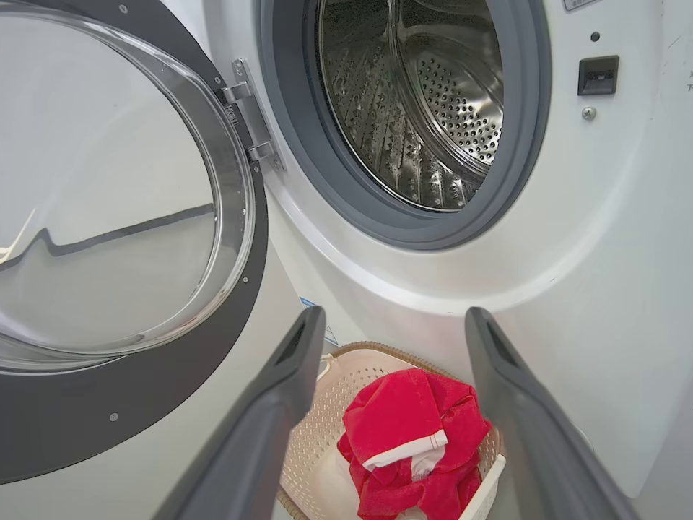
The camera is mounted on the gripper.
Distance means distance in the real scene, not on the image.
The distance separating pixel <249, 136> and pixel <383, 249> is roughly 9 inches.
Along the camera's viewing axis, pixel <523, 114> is 10 inches out.
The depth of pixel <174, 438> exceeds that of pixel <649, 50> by 21 inches.
